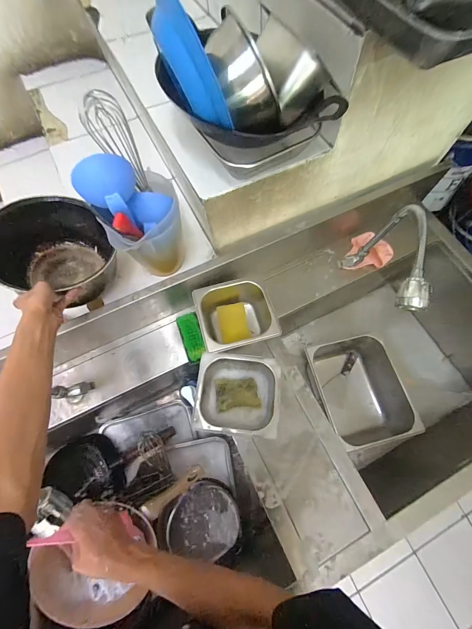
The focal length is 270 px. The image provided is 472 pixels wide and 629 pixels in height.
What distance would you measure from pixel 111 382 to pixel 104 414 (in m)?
0.28

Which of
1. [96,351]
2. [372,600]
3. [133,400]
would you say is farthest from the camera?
[372,600]

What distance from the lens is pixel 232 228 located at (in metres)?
0.62

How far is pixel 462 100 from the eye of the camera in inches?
23.92

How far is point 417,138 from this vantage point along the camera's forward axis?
2.141 feet

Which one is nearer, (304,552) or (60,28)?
(304,552)

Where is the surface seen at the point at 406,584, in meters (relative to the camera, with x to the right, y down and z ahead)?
(0.757, 1.204, 1.183)

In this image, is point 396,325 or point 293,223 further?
point 396,325

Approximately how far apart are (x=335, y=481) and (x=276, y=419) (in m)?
0.21

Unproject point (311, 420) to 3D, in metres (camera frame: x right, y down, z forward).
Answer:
(0.180, 0.254, 0.636)

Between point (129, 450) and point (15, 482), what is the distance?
64.9cm

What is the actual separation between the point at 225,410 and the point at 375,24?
2.364 ft

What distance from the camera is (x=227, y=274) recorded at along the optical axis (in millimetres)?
735

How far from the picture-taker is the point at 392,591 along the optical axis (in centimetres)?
117.7

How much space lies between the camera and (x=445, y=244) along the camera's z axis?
2.781 feet

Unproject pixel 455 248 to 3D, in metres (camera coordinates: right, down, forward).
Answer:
(0.679, -0.206, 0.824)

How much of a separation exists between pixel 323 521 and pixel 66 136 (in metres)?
1.32

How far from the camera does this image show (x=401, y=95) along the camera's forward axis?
525mm

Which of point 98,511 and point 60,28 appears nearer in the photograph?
point 98,511

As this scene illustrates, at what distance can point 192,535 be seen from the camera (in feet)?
2.42

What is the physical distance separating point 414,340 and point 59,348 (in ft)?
4.14

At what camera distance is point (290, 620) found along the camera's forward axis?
33.7cm

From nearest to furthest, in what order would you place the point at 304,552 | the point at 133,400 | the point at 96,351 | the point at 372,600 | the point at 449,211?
the point at 304,552 < the point at 96,351 < the point at 133,400 < the point at 372,600 < the point at 449,211
